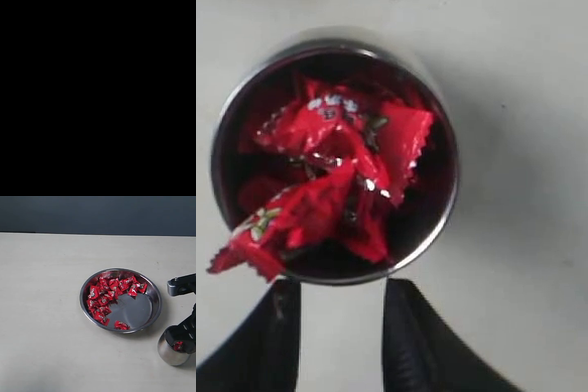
Input: to reach the overhanging candy at [252, 249] the gripper should move how much each direction in its frame
[A] left: 22mm, up: 16mm, forward: 4mm
[B] right: 22mm, up: 16mm, forward: 4mm
Output: A
